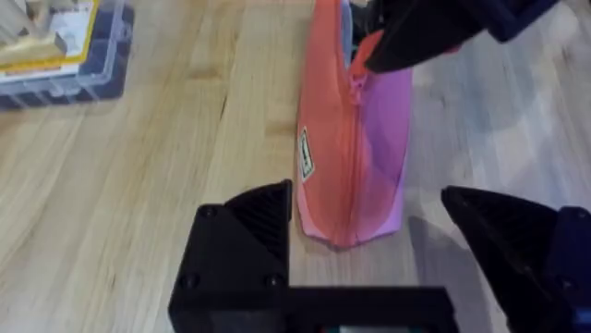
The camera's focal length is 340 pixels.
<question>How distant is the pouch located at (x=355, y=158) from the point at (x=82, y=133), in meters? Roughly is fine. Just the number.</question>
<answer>0.27</answer>
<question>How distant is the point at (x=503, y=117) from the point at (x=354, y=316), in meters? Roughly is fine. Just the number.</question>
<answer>0.29</answer>
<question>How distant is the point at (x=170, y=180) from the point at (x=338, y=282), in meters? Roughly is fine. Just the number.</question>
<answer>0.17</answer>
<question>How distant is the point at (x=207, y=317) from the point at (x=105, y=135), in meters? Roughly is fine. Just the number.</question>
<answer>0.27</answer>
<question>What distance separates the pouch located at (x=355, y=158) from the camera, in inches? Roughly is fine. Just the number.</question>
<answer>8</answer>
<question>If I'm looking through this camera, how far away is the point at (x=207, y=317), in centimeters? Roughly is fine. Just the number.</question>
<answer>12</answer>
